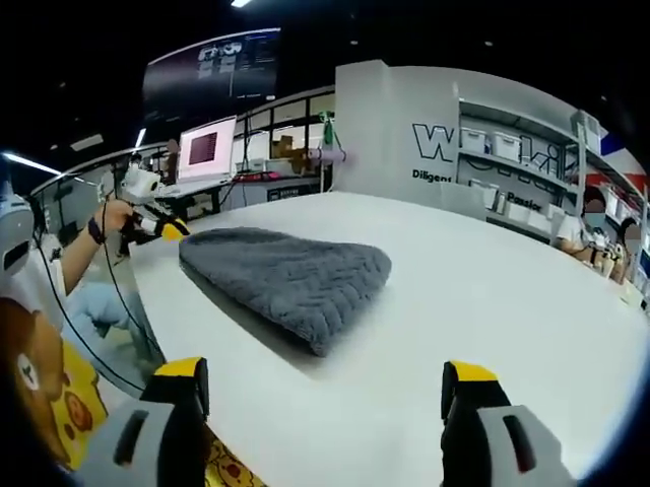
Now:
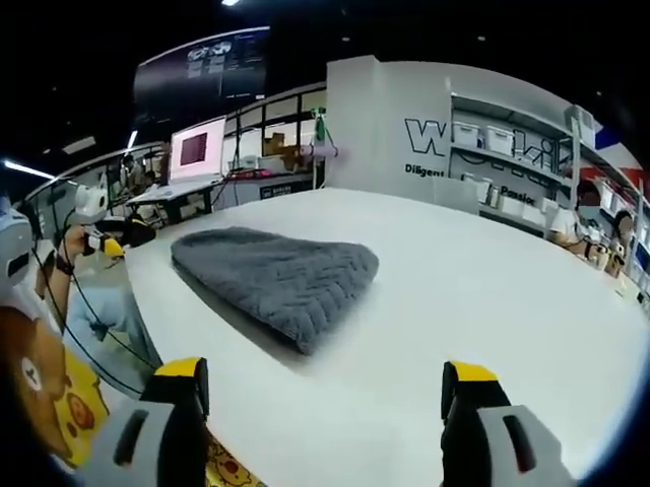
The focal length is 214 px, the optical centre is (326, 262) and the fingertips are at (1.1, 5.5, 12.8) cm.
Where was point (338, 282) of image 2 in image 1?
[352, 283]
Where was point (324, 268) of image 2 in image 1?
[337, 269]
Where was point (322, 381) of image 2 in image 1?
[333, 384]
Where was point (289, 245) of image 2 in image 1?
[300, 245]
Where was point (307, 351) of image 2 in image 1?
[321, 353]
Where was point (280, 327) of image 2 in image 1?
[293, 327]
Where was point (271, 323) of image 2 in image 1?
[284, 323]
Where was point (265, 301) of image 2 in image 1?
[277, 301]
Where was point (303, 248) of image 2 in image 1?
[314, 248]
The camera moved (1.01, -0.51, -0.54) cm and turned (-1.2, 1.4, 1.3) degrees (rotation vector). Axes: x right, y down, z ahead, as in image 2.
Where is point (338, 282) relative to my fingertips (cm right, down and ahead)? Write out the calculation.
In image 1: (352, 283)
Lens distortion: small
With the camera's turn undone = (352, 283) rotated by (1.2, -1.4, -1.3) degrees = (347, 278)
Shift in x = 347 - 338 = 9 px, too small to triangulate
Estimated depth: about 24.8 cm
Right of the camera = (x - centre x) * depth / focal length = (338 - 326) * 24.8 / 214 = 1.4 cm
Down from the camera = (y - centre y) * depth / focal length = (282 - 262) * 24.8 / 214 = 2.3 cm
From the fingertips = (right, down, depth) - fingertips = (1.4, 2.3, 24.8) - (1.1, 5.5, 12.8) = (0.3, -3.2, 12.0) cm
Would closing now pinch that exact spot? no
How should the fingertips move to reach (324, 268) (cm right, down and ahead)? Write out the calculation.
In image 1: (337, 269)
Lens distortion: small
With the camera's turn undone = (337, 269) rotated by (1.2, -1.4, -1.3) degrees = (332, 264)
Shift in x = 332 - 324 = 8 px, too small to triangulate
Estimated depth: about 27.0 cm
Right of the camera = (x - centre x) * depth / focal length = (324 - 326) * 27.0 / 214 = -0.3 cm
Down from the camera = (y - centre y) * depth / focal length = (268 - 262) * 27.0 / 214 = 0.8 cm
From the fingertips = (right, down, depth) - fingertips = (-0.3, 0.8, 27.0) - (1.1, 5.5, 12.8) = (-1.4, -4.7, 14.2) cm
Would closing now pinch that exact spot? no
